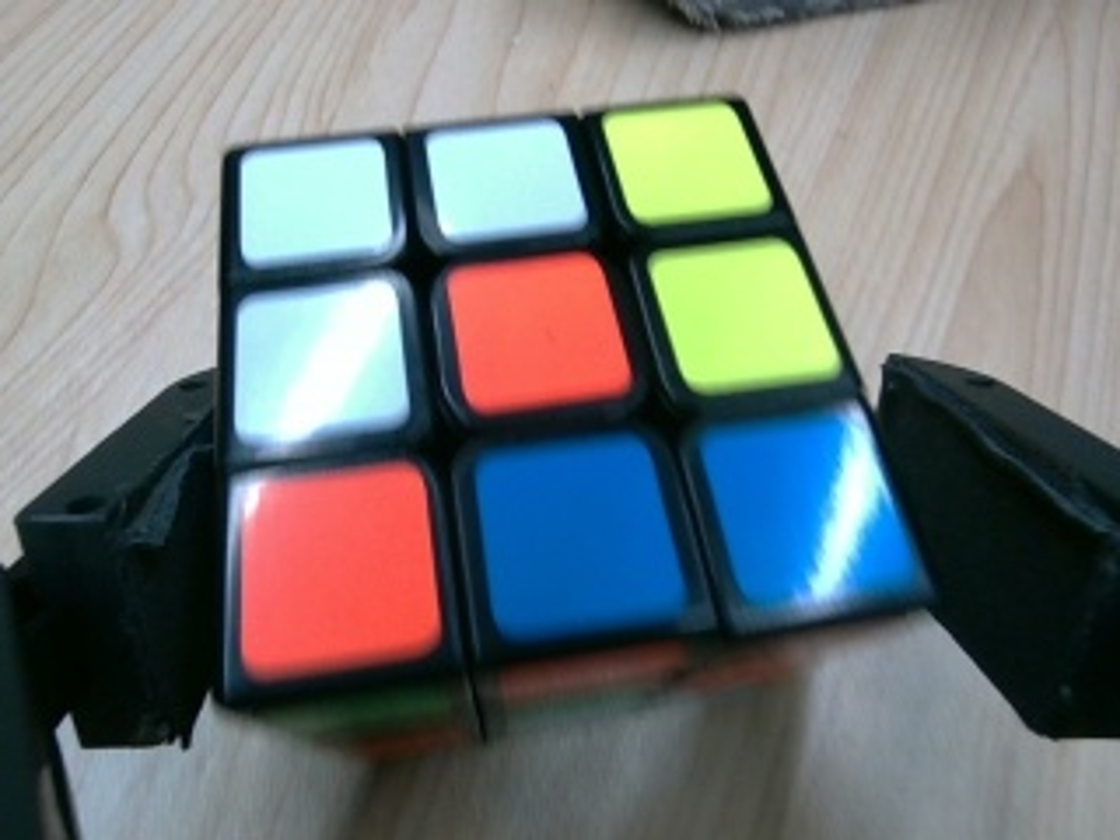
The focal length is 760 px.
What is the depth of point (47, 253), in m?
0.140
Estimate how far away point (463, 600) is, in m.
0.065
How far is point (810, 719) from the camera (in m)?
0.107
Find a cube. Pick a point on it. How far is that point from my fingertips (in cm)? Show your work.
Where the fingertips would meet: pixel (593, 433), depth ≈ 11.2 cm
Cube: pixel (537, 383), depth ≈ 7.1 cm
Forward = object depth − fingertip depth = 7.1 − 11.2 = -4.1 cm
Right of the fingertips ≈ -0.9 cm
Down from the fingertips ≈ -0.5 cm
Total distance = √(forward² + right² + down²) = √((-4.1)² + (-0.9)² + (-0.5)²) = 4.2 cm
